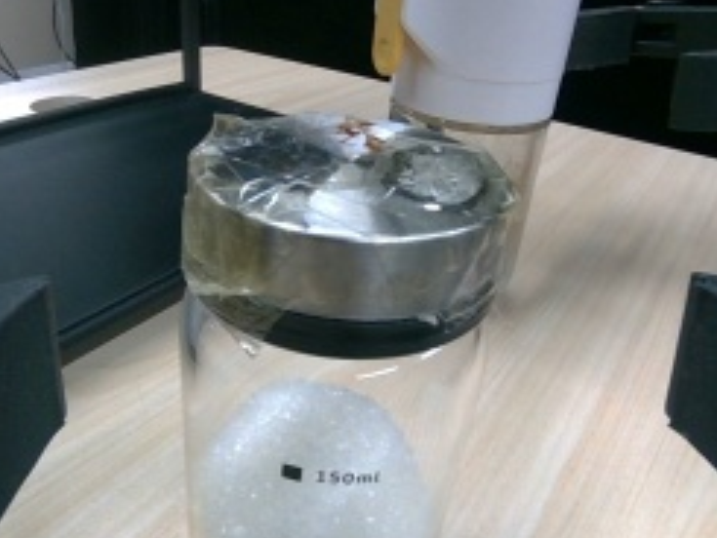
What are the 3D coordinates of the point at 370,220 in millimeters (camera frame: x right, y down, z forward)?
(2, -7, 97)

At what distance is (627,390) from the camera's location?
0.819 ft

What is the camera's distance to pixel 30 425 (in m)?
0.08

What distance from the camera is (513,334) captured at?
27.5 cm

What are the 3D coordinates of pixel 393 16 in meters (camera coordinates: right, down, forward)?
(0.011, -0.083, 0.208)

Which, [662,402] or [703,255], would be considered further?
[703,255]

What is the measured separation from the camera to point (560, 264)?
333 mm

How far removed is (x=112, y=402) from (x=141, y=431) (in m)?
0.02

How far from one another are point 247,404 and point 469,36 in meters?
0.14

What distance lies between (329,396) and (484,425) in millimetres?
133

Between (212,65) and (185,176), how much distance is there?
28.6cm

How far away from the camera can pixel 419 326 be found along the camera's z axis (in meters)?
0.10

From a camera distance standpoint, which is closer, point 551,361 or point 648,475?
point 648,475

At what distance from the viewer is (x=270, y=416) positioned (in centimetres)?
11.0

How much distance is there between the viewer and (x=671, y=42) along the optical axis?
295 mm

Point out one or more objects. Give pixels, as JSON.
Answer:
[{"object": "clear glass jar", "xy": [338, 483]}]

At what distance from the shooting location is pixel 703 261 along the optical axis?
1.139ft

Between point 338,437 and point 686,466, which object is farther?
point 686,466
